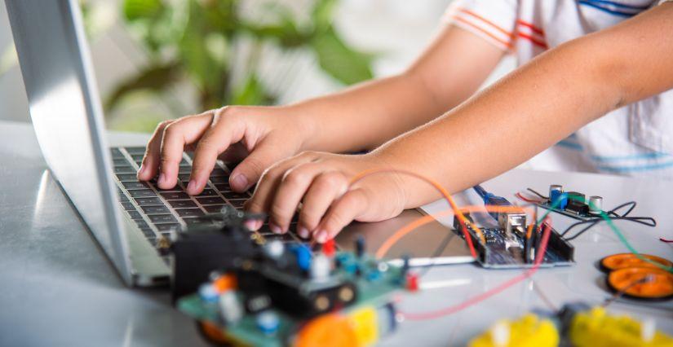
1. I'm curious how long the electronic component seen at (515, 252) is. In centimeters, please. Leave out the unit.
7.0
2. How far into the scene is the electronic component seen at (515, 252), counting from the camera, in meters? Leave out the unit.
0.592
